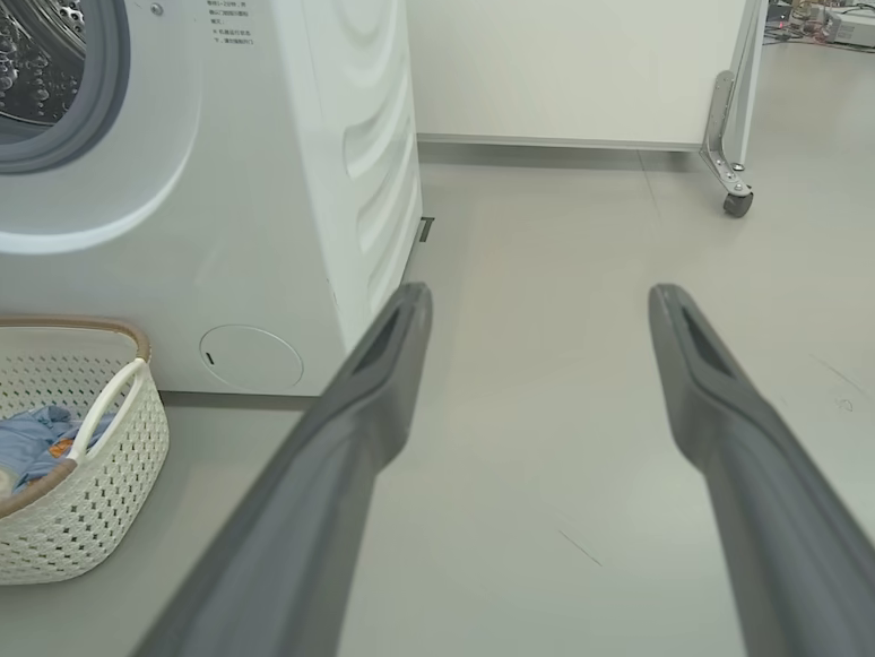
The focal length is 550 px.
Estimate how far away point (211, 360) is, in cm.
61.5
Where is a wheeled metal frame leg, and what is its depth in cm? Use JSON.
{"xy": [741, 195], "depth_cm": 105.3}
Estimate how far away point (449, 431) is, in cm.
65.4
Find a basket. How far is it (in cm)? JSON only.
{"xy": [7, 364], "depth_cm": 58.8}
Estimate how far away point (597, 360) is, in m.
0.754
